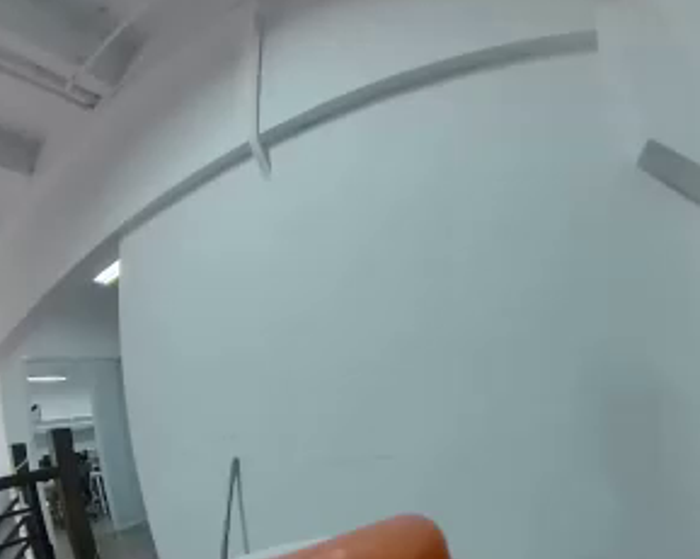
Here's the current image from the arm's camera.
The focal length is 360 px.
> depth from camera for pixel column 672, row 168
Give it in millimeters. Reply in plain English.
The camera is separated from pixel column 672, row 168 by 755 millimeters.
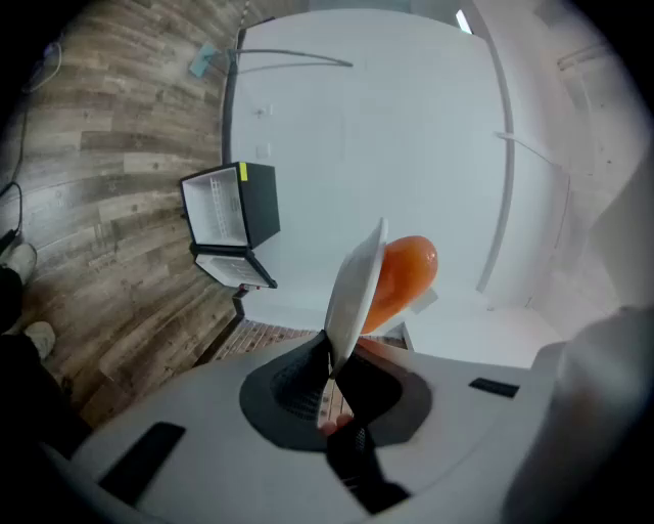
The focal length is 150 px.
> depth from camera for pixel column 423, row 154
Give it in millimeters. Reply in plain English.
The camera is separated from pixel column 423, row 154 by 731 millimeters.
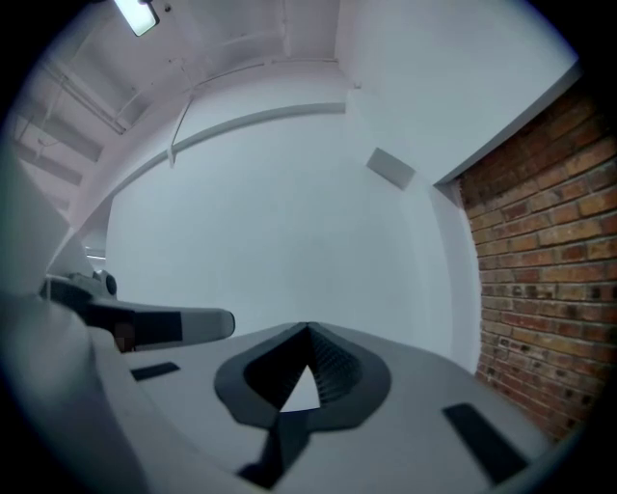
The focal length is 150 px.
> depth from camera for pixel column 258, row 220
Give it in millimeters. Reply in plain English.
The camera is separated from pixel column 258, row 220 by 638 millimeters.
